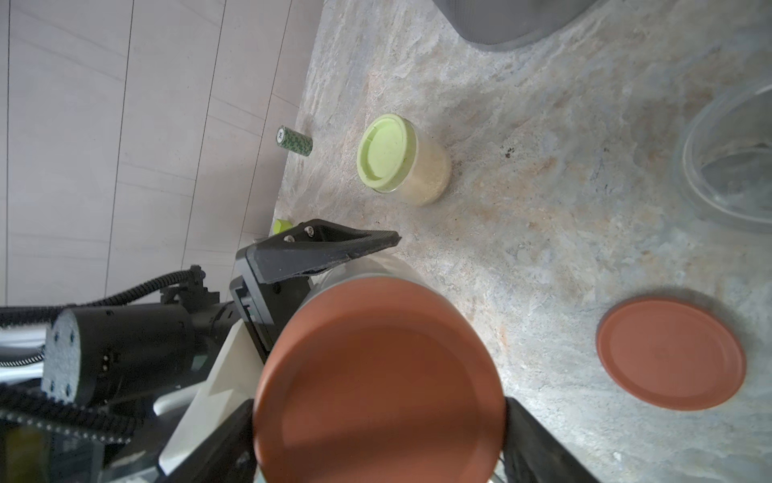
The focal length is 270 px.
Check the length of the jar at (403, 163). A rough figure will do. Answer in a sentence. End to end, the jar at (403, 163) spans about 13 cm.
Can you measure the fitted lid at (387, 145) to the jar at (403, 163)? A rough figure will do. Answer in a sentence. The fitted lid at (387, 145) and the jar at (403, 163) sit about 3 cm from each other.
